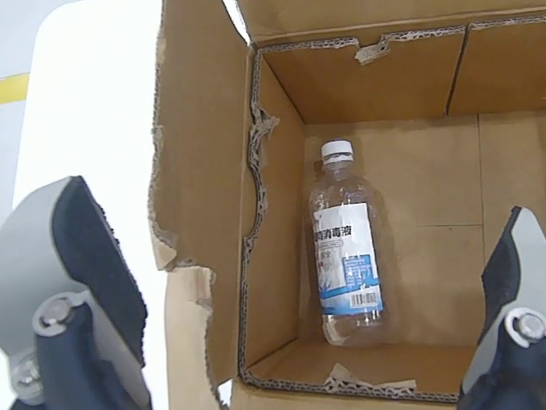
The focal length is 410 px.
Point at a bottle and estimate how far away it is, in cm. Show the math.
Location: (341, 198)
Opposite edges: (315, 245), (375, 239)
Size in the image = √((375 − 315)² + (245 − 239)²) = 60 px
Actual size ≈ 5.2 cm
Distance from the camera = focal length × actual size ÷ size in the image = 410 × 5.2 ÷ 60 = 35.5 cm
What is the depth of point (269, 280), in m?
0.317
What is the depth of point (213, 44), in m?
0.232
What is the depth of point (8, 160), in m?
1.270
